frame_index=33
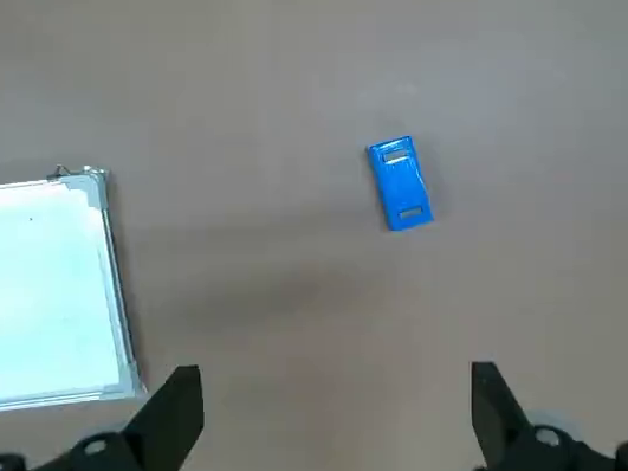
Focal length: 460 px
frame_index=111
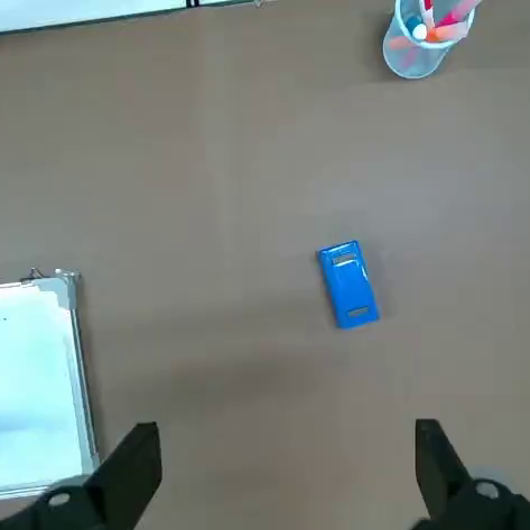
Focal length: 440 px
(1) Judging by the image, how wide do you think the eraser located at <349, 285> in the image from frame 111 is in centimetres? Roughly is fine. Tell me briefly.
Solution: 6 cm
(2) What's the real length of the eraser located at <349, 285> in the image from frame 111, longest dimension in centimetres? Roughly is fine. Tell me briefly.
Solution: Estimated 11 cm.
